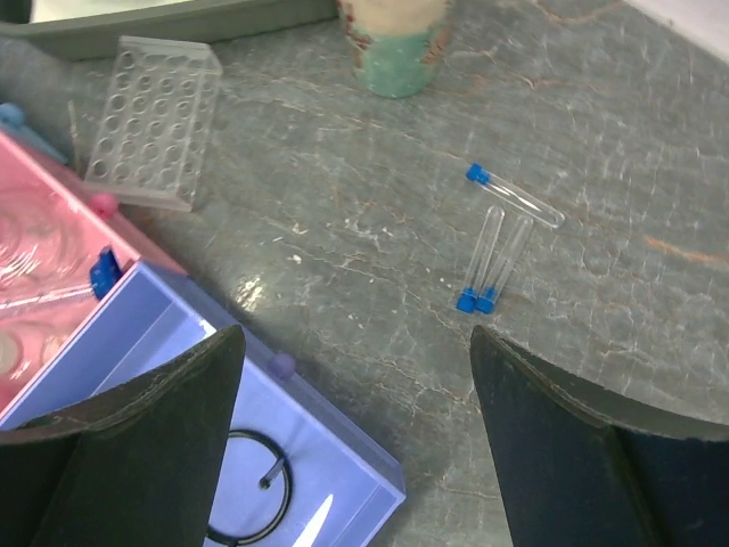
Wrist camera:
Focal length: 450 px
The point at (481, 123) sits 37.0 centimetres from the camera.
The distance between the lens and the point at (231, 193) is 37.4 centimetres.
The point at (601, 246) lies at roughly 34.9 centimetres from the camera.
Measured point to point, the point at (322, 227) and the point at (607, 173) are 23.5 centimetres apart.
Of the point at (322, 227) and the point at (542, 483), the camera is farther from the point at (322, 227).
The point at (607, 173) has a depth from the camera of 35.7 centimetres.
The distance of the point at (542, 483) from the point at (481, 123) is about 33.2 centimetres.
The real-world distance between the point at (601, 246) and the point at (465, 326) is approximately 12.5 centimetres.
